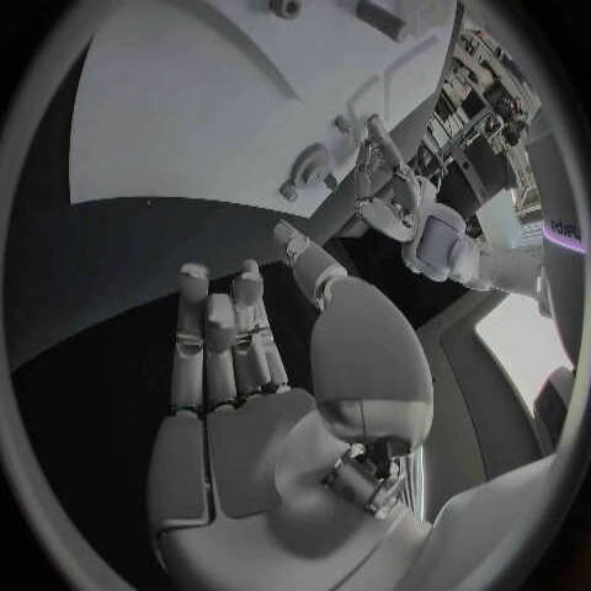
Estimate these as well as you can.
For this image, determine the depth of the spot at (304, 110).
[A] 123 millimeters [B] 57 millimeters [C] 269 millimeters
[A]
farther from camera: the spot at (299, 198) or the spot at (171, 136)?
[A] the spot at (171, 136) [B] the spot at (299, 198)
[B]
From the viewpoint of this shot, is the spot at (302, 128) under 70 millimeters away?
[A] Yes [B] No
[B]
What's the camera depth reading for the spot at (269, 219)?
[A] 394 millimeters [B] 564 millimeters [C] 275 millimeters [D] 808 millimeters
[C]
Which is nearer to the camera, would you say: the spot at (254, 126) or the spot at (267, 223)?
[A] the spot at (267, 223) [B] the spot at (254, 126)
[B]
